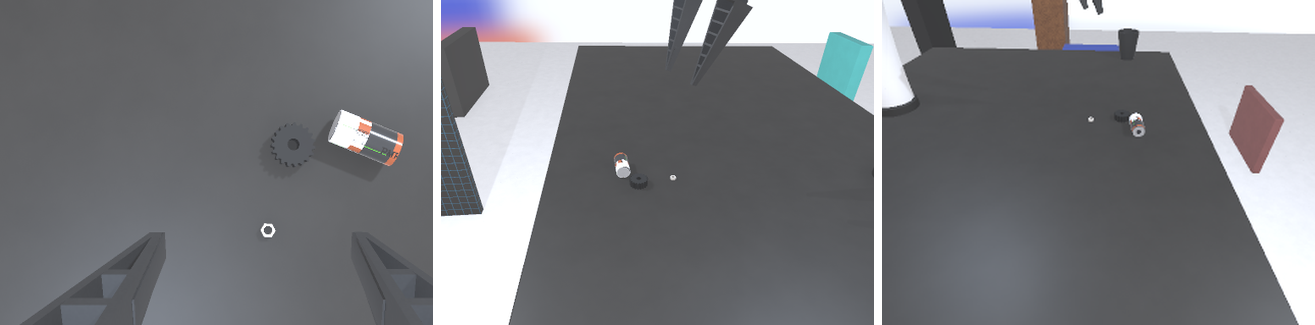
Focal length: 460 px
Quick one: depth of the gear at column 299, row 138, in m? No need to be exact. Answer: 0.34
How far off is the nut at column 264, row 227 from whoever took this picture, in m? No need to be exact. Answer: 0.35
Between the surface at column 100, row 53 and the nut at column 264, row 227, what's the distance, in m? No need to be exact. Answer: 0.19
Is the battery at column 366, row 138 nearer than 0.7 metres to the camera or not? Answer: yes
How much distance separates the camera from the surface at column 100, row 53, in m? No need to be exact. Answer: 0.37
